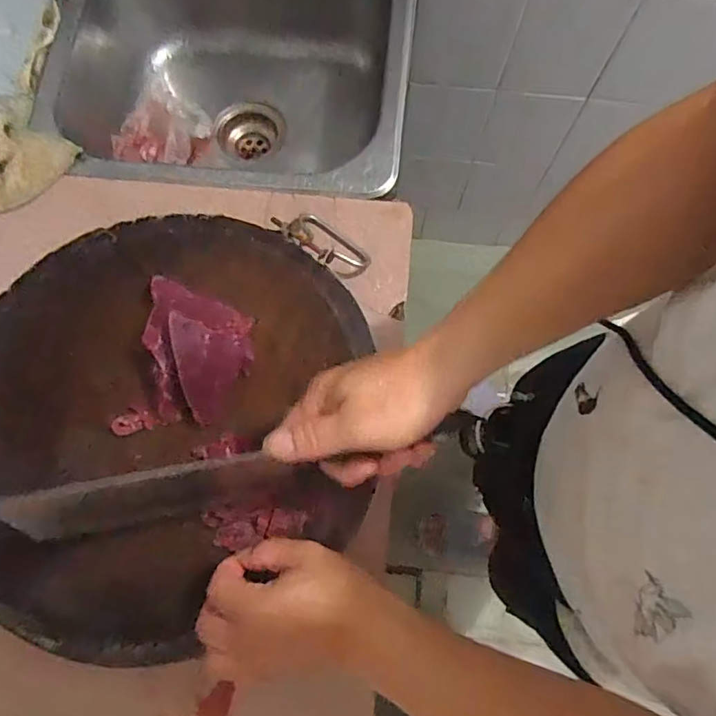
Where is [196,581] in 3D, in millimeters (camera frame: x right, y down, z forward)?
(-124, 171, 427)

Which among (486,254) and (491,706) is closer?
(491,706)

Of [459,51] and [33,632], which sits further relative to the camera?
[459,51]

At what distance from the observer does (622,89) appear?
0.828m

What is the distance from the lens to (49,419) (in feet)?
1.545

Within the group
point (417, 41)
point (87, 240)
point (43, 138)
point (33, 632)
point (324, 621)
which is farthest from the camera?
point (417, 41)

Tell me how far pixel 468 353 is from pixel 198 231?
30.3 centimetres

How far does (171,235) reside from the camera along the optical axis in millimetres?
502

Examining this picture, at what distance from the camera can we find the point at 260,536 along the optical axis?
0.426 m

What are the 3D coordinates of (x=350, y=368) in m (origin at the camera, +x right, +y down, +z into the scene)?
(-0.005, 0.006, 0.346)

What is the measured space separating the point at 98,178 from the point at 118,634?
0.438 meters

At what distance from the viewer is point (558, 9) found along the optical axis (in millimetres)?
723

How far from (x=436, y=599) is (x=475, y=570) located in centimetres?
10.9

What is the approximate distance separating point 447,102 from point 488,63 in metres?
0.099

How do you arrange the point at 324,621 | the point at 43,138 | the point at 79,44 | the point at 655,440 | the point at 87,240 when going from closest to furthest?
1. the point at 655,440
2. the point at 324,621
3. the point at 87,240
4. the point at 43,138
5. the point at 79,44

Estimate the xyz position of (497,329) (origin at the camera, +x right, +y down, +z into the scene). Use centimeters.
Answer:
(8.3, -1.8, 32.0)

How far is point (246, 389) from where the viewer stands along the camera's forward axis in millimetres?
451

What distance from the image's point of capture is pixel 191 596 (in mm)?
424

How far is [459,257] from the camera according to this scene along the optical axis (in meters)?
1.340

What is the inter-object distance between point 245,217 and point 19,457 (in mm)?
307

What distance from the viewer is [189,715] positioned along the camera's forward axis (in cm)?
45.2

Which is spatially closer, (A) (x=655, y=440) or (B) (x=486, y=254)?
(A) (x=655, y=440)

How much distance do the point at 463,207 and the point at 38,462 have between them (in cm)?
97.0
